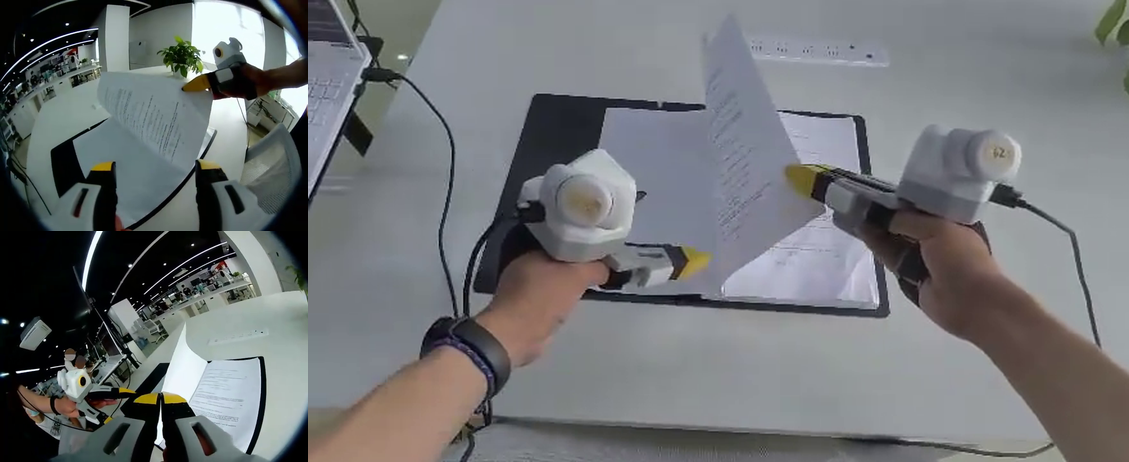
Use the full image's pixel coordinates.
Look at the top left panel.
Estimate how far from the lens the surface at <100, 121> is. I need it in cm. Maybe 32.4 cm.
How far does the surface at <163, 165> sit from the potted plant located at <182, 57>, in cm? Estimated: 75.5 cm.
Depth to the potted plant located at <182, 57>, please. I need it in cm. Maybe 67.6 cm.
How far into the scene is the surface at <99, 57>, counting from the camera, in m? Roughly 2.310 m from the viewpoint.
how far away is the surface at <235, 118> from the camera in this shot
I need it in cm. 36.0 cm from the camera.
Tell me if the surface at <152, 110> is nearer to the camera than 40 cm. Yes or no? yes
